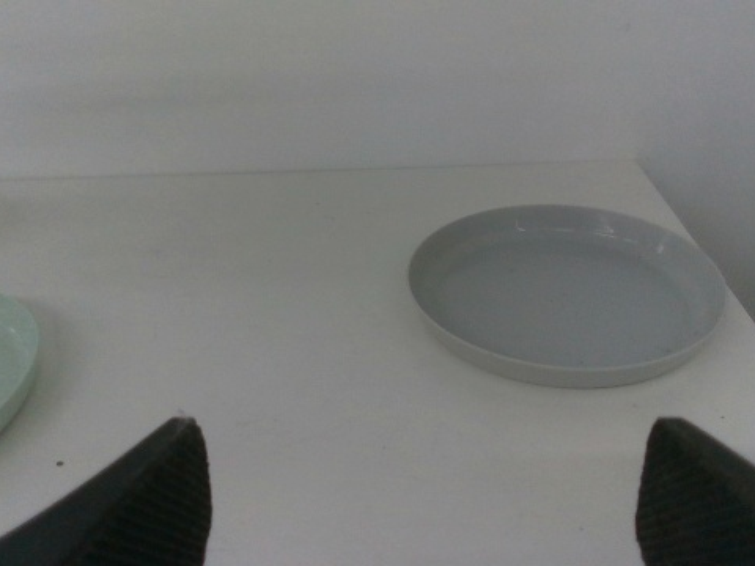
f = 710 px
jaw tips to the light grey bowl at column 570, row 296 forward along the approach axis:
307 millimetres
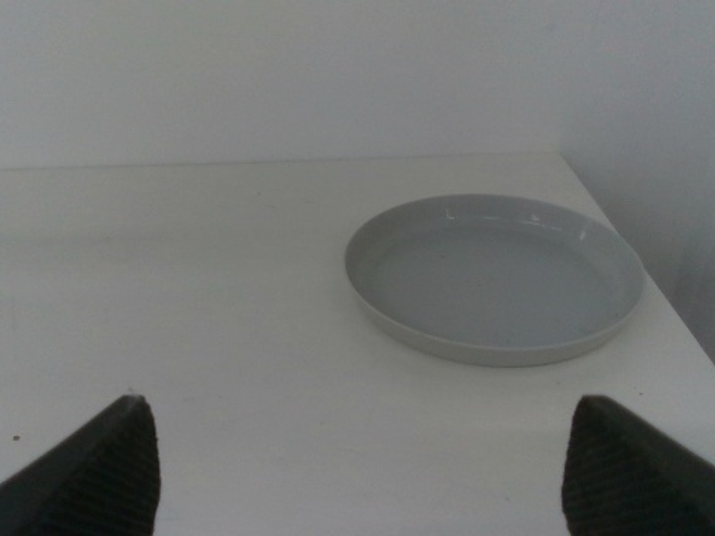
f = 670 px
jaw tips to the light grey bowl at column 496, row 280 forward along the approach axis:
308 millimetres
